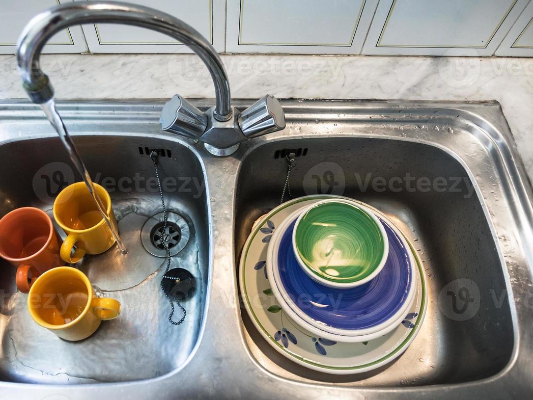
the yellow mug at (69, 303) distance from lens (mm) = 673
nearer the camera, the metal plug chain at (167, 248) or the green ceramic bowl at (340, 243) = green ceramic bowl
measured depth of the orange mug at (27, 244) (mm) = 721
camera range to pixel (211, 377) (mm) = 565
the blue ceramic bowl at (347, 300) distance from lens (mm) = 601
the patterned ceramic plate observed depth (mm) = 639
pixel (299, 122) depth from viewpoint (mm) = 747
